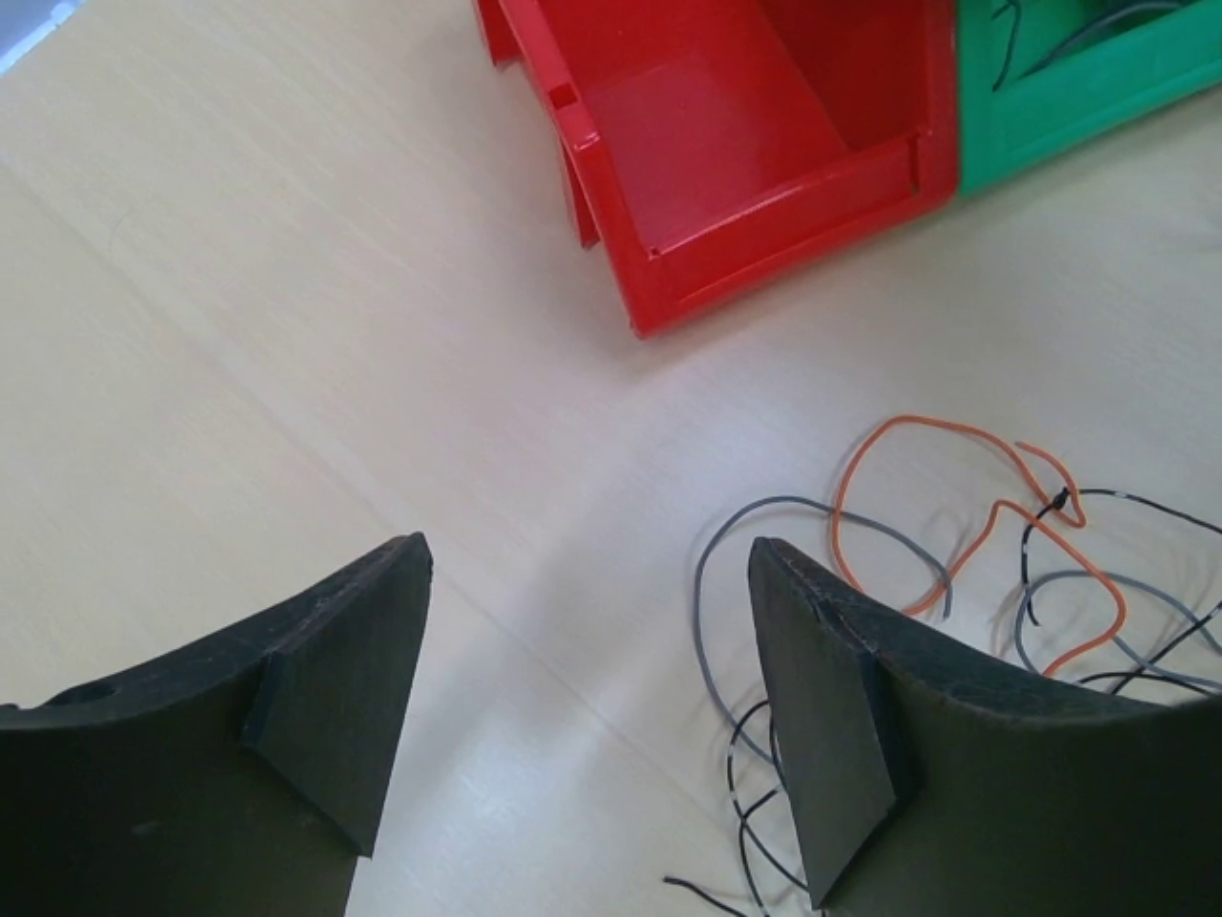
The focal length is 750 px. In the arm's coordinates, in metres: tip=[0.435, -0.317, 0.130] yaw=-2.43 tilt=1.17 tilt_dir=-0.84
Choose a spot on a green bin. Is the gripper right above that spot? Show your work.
Green bin: at (1135, 58)
Where the gripper would land: (619, 604)
Error right in the picture ≈ 0.171 m
Error up in the picture ≈ 0.165 m
Picture right, in the arm's axes = (cos(yaw), sin(yaw)) = (cos(-2.43), sin(-2.43)) = (-0.757, -0.653)
Picture up, in the arm's axes = (-sin(yaw), cos(yaw)) = (0.653, -0.757)
Move = error right × picture right + error up × picture up = 0.171 × (-0.757, -0.653) + 0.165 × (0.653, -0.757) = (-0.022, -0.237) m
Target = tip + move = (0.435, -0.317) + (-0.022, -0.237) = (0.413, -0.554) m
Length of the move = √((-0.022)² + (-0.237)²) = 0.238 m
Lined up (within 0.02 m)? 0.238 ≥ 0.02, so no
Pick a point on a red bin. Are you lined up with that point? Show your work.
Red bin: at (745, 138)
Where the gripper would land: (619, 604)
Error right in the picture ≈ 0.052 m
Error up in the picture ≈ 0.176 m
Picture right, in the arm's axes = (cos(yaw), sin(yaw)) = (cos(-2.43), sin(-2.43)) = (-0.757, -0.653)
Picture up, in the arm's axes = (-sin(yaw), cos(yaw)) = (0.653, -0.757)
Move = error right × picture right + error up × picture up = 0.052 × (-0.757, -0.653) + 0.176 × (0.653, -0.757) = (0.076, -0.167) m
Target = tip + move = (0.435, -0.317) + (0.076, -0.167) = (0.511, -0.484) m
Length of the move = √(0.076² + (-0.167)²) = 0.183 m
Lined up (within 0.02 m)? 0.183 ≥ 0.02, so no
